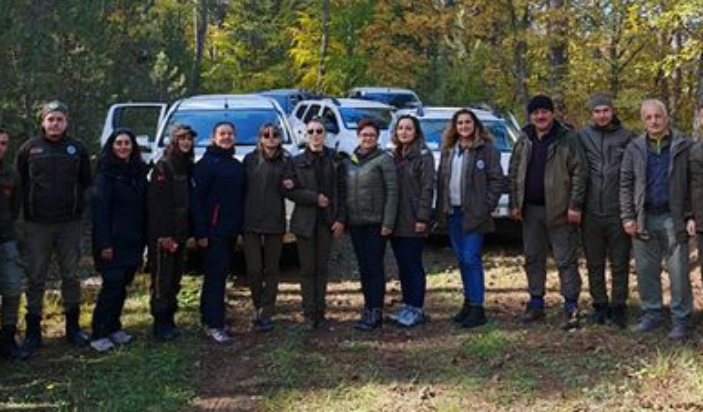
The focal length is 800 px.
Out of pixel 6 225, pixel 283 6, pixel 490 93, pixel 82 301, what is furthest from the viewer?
pixel 283 6

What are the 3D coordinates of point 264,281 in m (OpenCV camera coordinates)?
(-0.78, 0.68, 7.26)

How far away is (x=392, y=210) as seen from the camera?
6.90m

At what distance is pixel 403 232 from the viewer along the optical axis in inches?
274

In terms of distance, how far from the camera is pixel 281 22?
109 ft

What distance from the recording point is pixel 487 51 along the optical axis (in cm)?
1925

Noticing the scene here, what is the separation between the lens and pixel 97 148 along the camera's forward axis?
617 inches

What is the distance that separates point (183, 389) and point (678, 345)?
12.3ft

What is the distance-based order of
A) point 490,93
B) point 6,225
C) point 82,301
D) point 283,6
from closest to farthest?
point 6,225 → point 82,301 → point 490,93 → point 283,6

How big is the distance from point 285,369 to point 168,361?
0.97 metres

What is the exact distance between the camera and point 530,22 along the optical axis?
17834 millimetres

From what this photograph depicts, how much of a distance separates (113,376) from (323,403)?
1.74 metres

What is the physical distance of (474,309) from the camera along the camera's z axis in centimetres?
701

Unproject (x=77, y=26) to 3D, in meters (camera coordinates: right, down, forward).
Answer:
(-5.29, -3.47, 15.52)

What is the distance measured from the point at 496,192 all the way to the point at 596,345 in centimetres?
150

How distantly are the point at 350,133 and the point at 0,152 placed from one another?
20.7 ft

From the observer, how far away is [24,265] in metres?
6.60

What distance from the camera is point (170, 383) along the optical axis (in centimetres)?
593

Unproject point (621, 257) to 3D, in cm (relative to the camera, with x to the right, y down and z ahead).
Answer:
(228, 44, 672)

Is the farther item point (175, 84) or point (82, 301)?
point (175, 84)

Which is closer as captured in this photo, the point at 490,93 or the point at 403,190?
the point at 403,190

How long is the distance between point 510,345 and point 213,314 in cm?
255

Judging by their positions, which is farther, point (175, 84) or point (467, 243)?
point (175, 84)
